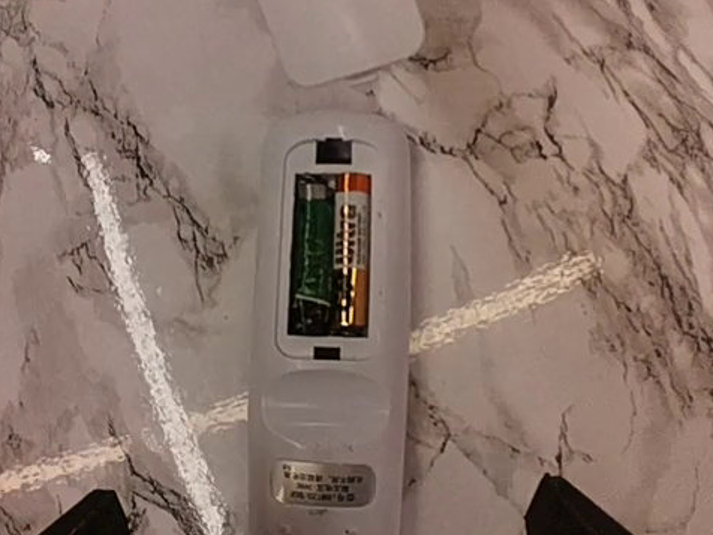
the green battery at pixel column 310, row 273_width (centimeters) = 1.1
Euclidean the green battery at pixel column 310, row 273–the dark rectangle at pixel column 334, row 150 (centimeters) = 3.6
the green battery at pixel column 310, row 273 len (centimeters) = 4.3
